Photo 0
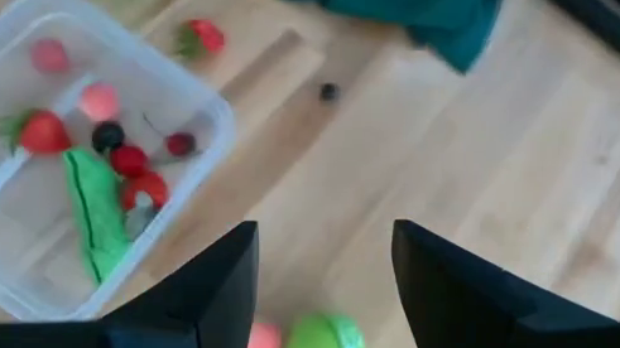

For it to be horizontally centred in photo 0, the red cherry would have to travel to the right.
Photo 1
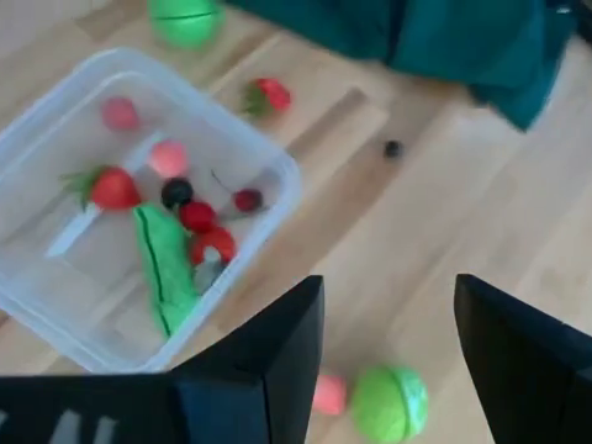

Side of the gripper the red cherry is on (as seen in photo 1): left
